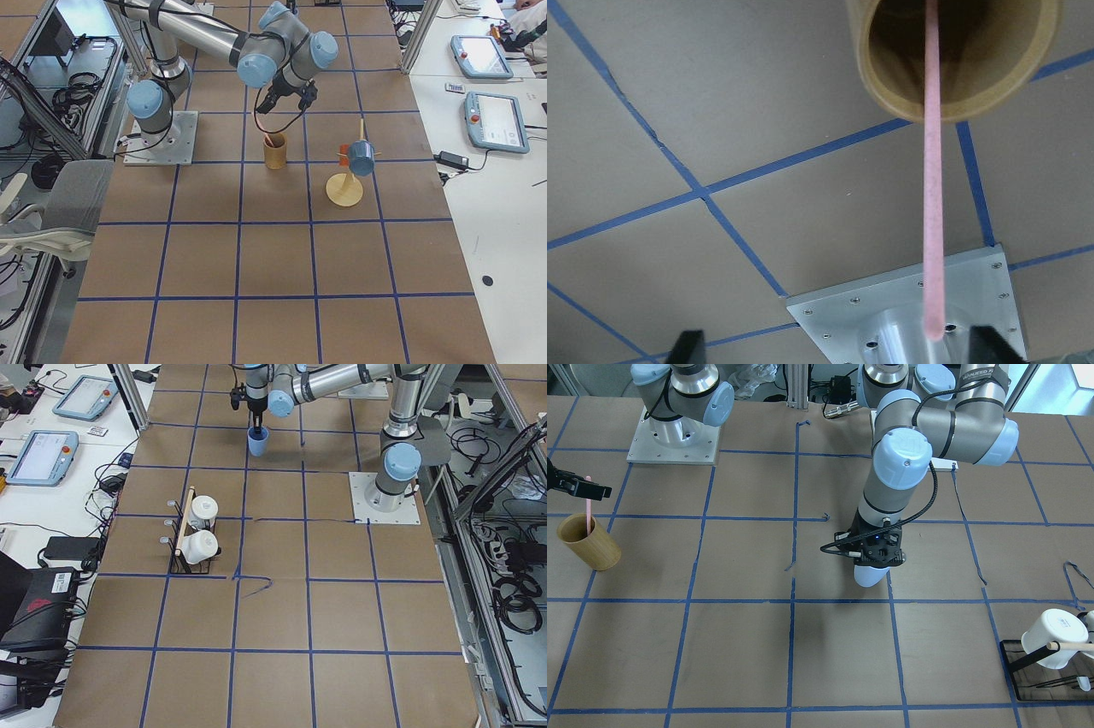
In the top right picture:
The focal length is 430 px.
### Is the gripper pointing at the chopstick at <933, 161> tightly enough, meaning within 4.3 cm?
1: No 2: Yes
1

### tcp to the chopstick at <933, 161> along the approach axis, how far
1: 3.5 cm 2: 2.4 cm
2

